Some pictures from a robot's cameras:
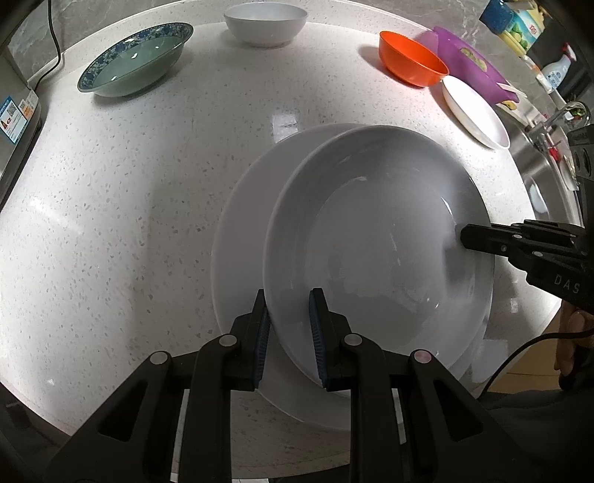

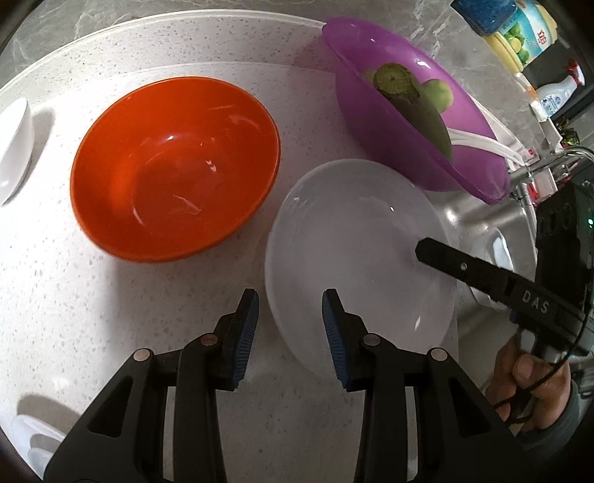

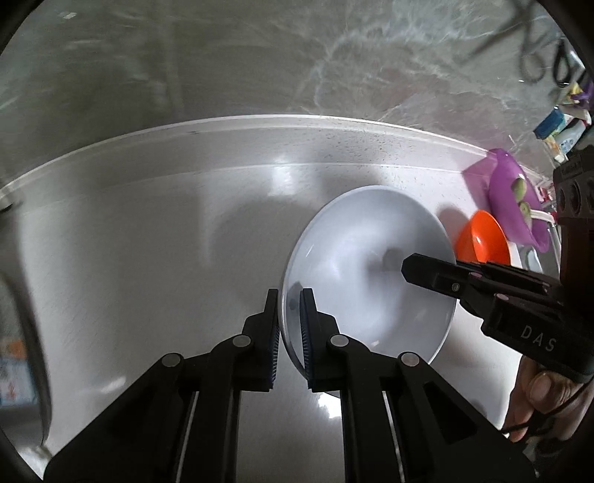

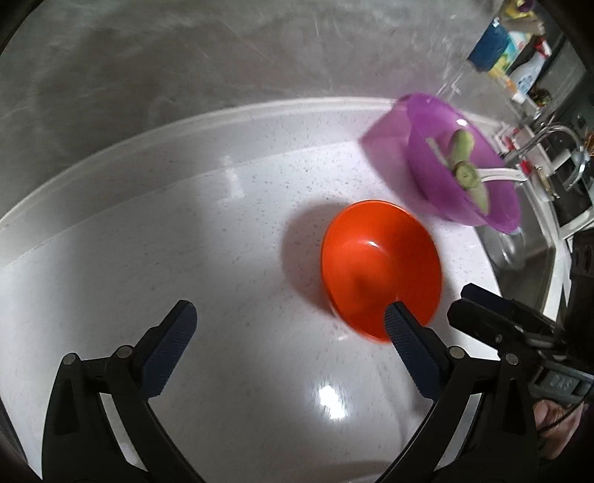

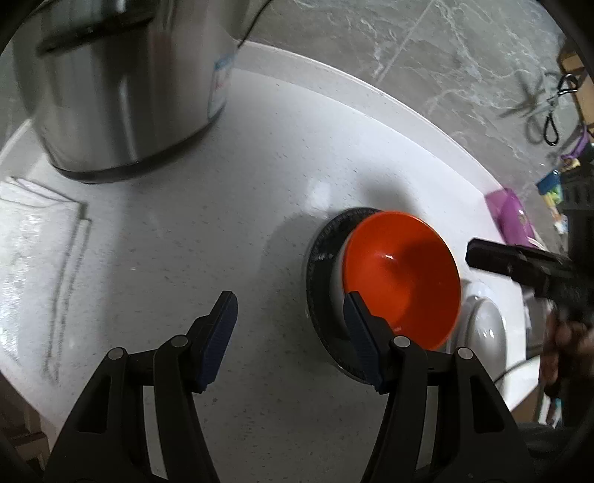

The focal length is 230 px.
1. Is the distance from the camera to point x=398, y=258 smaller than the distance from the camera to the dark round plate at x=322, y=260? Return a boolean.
False
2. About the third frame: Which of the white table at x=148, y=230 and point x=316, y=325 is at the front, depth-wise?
point x=316, y=325
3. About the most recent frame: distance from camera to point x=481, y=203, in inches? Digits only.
17
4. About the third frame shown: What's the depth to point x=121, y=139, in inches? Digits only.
5
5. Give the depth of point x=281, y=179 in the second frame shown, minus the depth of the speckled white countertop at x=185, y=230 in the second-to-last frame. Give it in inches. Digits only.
-2
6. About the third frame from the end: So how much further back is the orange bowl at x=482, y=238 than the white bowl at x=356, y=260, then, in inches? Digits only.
5
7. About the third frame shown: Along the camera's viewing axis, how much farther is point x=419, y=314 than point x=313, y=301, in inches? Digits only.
1
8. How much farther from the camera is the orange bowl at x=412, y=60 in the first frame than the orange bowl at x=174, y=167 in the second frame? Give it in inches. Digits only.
2
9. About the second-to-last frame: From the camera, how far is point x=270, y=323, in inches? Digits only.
7
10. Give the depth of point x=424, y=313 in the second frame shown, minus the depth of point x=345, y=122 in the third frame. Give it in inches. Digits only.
-2
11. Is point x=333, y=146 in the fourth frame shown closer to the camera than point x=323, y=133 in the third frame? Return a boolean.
False
